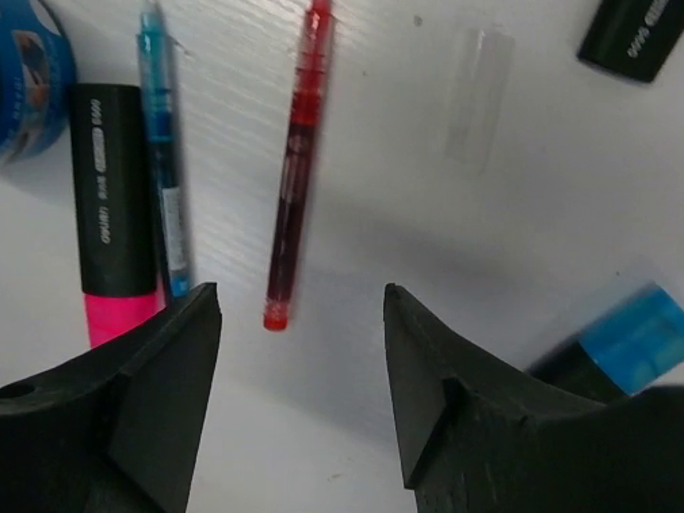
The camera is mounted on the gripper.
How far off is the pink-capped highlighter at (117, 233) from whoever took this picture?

17.8 cm

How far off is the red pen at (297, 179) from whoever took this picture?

17.7 cm

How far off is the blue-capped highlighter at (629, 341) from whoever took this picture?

18.1 cm

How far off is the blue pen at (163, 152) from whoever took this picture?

17.4 cm

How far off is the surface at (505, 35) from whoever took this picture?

16.2 cm

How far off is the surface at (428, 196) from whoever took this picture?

18.1 cm

